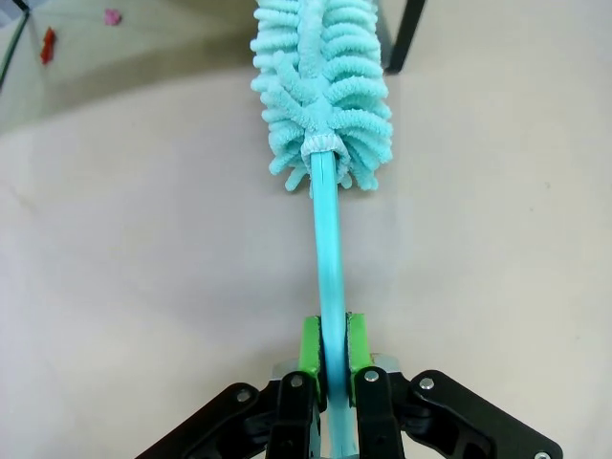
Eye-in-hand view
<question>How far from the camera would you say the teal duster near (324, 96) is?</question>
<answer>13.6 centimeters</answer>
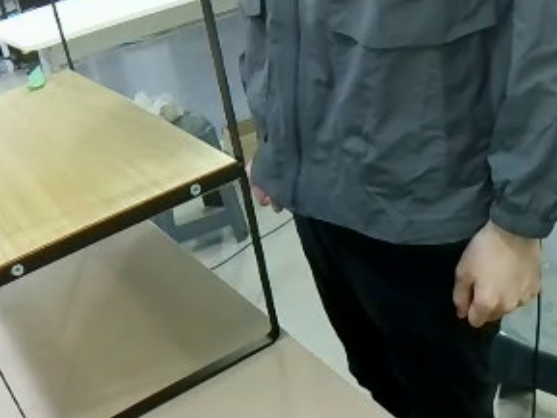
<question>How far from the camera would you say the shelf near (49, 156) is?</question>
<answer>54.5 centimeters</answer>
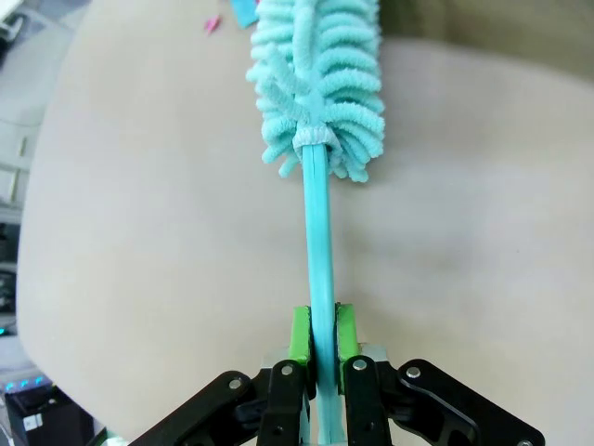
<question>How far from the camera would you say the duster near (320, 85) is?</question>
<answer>13.7 centimeters</answer>
